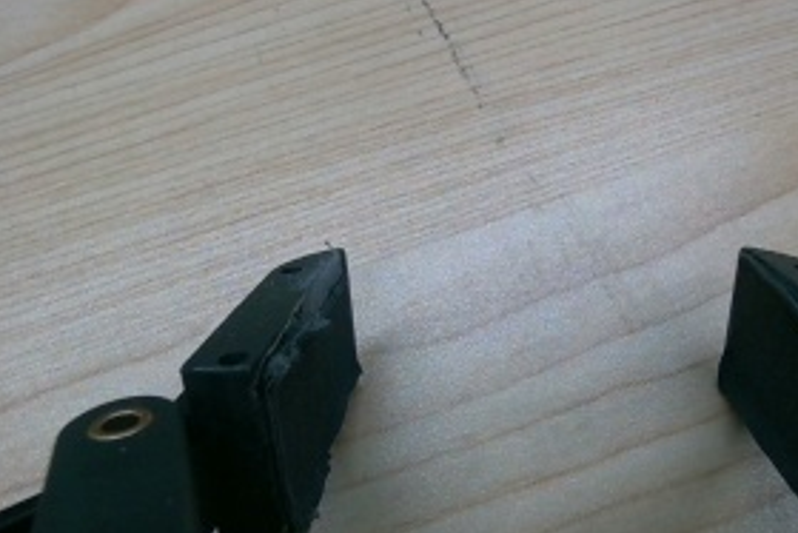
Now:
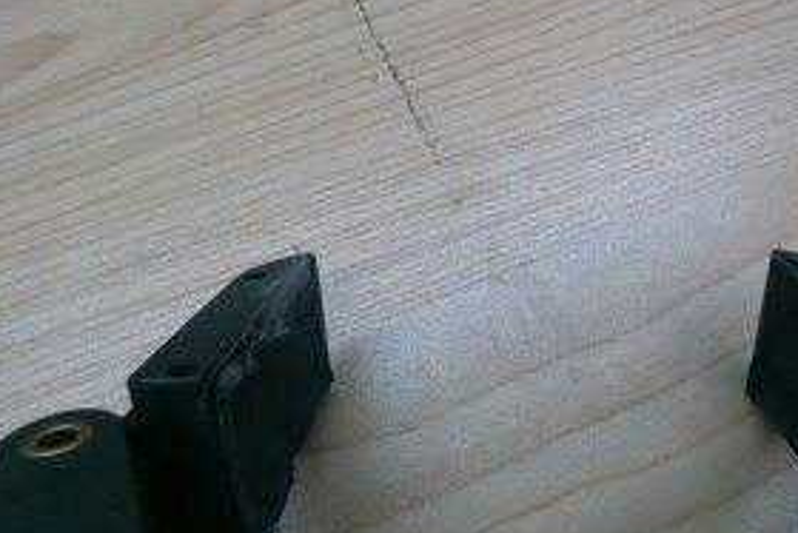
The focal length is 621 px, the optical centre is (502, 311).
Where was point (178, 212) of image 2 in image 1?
[241, 145]
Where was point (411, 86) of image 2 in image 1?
[455, 39]
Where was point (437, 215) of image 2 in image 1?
[481, 152]
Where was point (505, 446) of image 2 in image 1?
[547, 352]
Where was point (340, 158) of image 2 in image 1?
[390, 100]
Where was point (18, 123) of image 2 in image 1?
[91, 66]
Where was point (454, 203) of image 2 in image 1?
[497, 142]
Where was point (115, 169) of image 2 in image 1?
[182, 107]
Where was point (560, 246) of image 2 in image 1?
[595, 181]
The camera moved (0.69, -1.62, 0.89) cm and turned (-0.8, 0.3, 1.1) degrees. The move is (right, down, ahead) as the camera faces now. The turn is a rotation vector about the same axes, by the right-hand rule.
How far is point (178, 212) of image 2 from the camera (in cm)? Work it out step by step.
In image 1: (241, 145)
Lens distortion: small
Corrected for the turn = (241, 145) rotated by (0.8, -0.3, -1.1) degrees = (233, 140)
Disparity in y = 140 - 212 = -72 px
Pixels from centre = 140 - 311 = -171 px
Depth = (focal length · move down - pixels from centre · move ahead) / disparity = (621 · (-1.62) - (-171) · 0.89) / (-72) = (-1006.02 - (-152.19)) / (-72) = -853.83 / (-72) = 11.9 cm
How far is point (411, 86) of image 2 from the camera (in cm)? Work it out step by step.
In image 1: (455, 39)
Lens distortion: small
Corrected for the turn = (455, 39) rotated by (0.8, -0.3, -1.1) degrees = (446, 29)
Disparity in y = 29 - 86 = -57 px
Pixels from centre = 29 - 311 = -282 px
Depth = (focal length · move down - pixels from centre · move ahead) / disparity = (621 · (-1.62) - (-282) · 0.89) / (-57) = (-1006.02 - (-250.98)) / (-57) = -755.04 / (-57) = 13.2 cm
